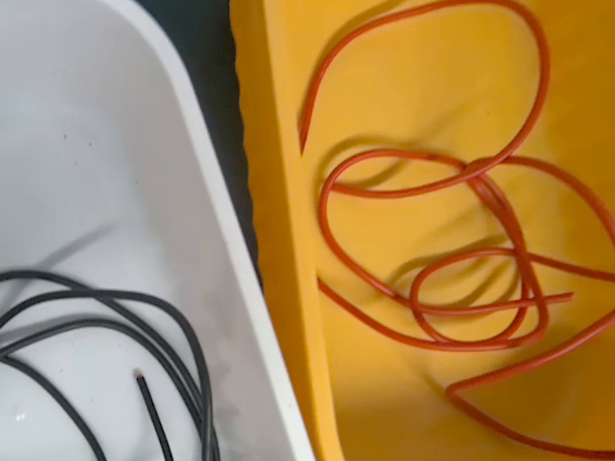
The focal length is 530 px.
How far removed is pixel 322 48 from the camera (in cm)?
24.5

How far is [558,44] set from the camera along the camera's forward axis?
280 millimetres

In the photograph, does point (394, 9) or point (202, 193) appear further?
point (394, 9)

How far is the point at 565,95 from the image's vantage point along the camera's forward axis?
0.914ft

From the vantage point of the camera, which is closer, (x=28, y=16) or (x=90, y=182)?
(x=28, y=16)

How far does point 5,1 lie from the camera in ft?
0.47

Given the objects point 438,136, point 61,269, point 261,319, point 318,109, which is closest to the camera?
point 261,319

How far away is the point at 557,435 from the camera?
0.26 metres

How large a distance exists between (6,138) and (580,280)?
0.25m

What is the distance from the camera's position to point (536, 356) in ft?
0.85

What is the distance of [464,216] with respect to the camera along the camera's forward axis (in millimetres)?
260

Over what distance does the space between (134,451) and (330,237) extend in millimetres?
113

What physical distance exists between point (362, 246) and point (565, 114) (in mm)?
105

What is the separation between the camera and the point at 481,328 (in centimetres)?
25.5

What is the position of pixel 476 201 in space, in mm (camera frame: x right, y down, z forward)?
(67, -10, 264)

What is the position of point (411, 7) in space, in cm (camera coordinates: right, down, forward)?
(3.9, -8.9, 26.6)

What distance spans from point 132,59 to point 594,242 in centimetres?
20.7

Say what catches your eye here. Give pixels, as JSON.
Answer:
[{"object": "red cable", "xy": [479, 247]}]
